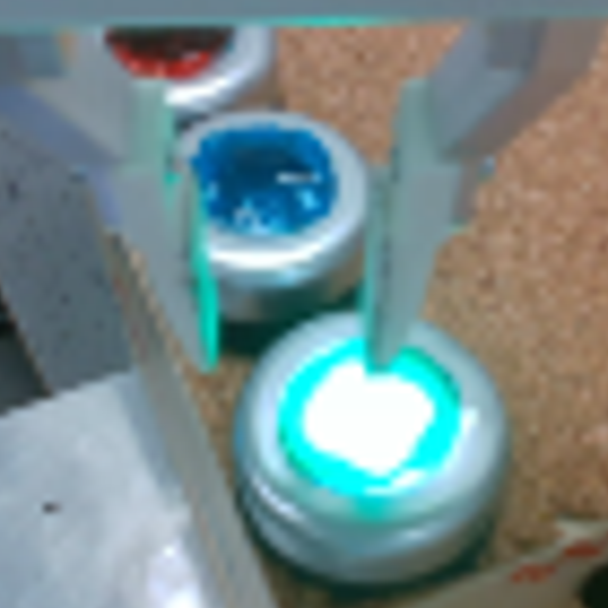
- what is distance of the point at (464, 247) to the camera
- ~29.4 cm.
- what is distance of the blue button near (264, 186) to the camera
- ~25.9 cm.
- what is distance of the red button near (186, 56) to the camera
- ~29.3 cm.
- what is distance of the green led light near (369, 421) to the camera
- ~21.5 cm.
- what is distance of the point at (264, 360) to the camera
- ~23.6 cm.
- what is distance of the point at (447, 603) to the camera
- ~23.8 cm.
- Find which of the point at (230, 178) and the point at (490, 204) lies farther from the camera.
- The point at (490, 204).
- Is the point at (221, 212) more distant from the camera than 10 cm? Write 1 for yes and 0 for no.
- 1
